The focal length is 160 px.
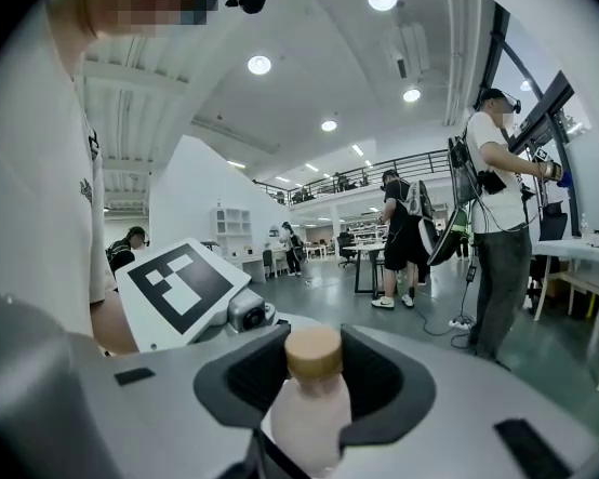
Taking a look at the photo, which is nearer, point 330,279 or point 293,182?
point 330,279

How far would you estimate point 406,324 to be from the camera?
4.369ft

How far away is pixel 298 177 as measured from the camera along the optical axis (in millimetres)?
8616

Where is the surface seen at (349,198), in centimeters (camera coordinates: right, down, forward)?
(198.4, -165.8, 623.3)

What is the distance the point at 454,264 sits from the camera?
320.2 cm

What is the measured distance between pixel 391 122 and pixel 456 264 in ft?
17.882

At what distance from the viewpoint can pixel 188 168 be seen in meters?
3.235

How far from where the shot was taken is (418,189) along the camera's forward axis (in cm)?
152.9

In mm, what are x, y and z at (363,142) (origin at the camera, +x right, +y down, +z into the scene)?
(2625, -4143, 6021)

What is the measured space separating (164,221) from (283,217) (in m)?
3.769

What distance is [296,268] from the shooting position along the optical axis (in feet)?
15.630

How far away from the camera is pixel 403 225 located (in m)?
1.631

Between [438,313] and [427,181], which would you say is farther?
[427,181]

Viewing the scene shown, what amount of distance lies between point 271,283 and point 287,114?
5.990m

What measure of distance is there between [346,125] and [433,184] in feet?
13.221

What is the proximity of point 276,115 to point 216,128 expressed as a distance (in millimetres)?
2474

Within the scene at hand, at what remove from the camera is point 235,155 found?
25.447 feet

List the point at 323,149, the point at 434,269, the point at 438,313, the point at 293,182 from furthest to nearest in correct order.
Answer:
1. the point at 293,182
2. the point at 323,149
3. the point at 434,269
4. the point at 438,313

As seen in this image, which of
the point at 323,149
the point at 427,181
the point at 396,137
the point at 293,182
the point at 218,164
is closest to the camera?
the point at 218,164

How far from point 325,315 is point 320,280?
1.830 m

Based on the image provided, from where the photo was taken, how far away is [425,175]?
4477mm

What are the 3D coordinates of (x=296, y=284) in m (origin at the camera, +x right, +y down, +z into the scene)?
(-0.070, 1.030, 3.624)

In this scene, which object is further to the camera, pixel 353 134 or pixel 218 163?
pixel 353 134
